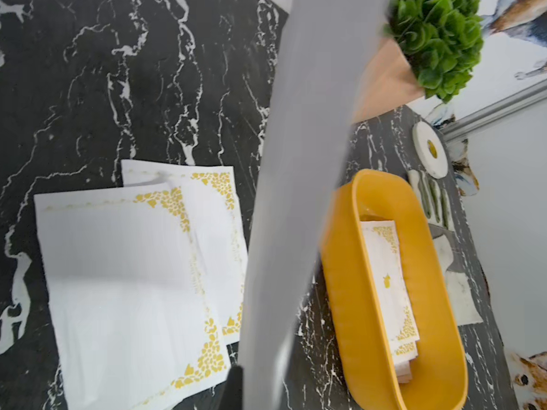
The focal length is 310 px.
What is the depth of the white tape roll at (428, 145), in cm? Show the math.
Real size ≈ 11.9 cm
Opposite edges: (419, 121), (442, 177)
Size in pixels = sqrt((442 - 419)^2 + (177 - 121)^2) = 61 px
Distance = focal length * real size / size in pixels = 310 * 11.9 / 61 = 60.5 cm
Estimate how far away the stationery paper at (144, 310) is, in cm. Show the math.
Real size ≈ 9.8 cm
Opposite edges: (53, 325), (206, 300)
Size in pixels = sqrt((206 - 53)^2 + (325 - 300)^2) = 155 px
Distance = focal length * real size / size in pixels = 310 * 9.8 / 155 = 19.6 cm
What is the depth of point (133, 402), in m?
0.192
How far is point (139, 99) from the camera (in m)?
0.266
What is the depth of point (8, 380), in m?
0.167
